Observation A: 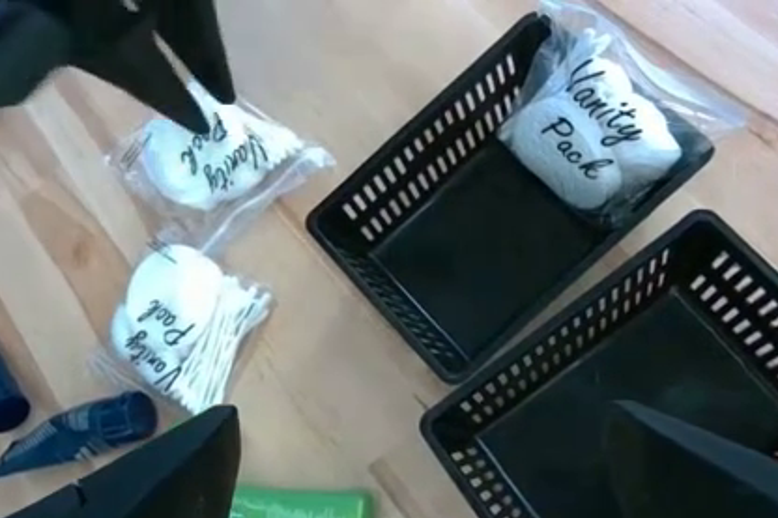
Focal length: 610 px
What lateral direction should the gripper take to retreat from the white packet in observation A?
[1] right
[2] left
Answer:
[1]
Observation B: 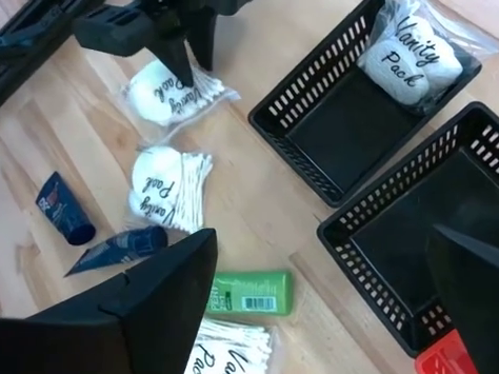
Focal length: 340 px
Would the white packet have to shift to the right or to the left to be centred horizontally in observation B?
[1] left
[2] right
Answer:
[2]
